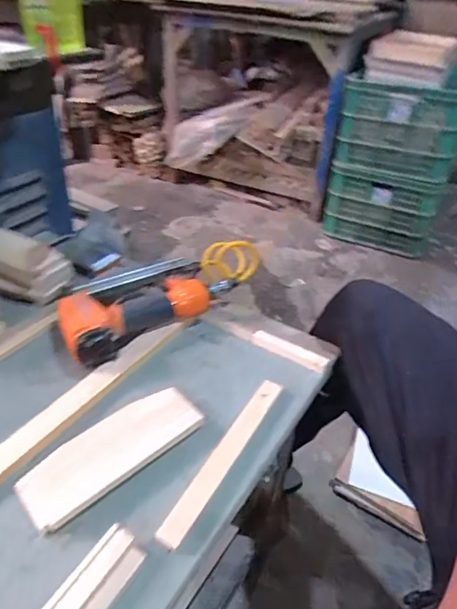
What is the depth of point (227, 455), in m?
0.49
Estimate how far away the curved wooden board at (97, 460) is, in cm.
48.2
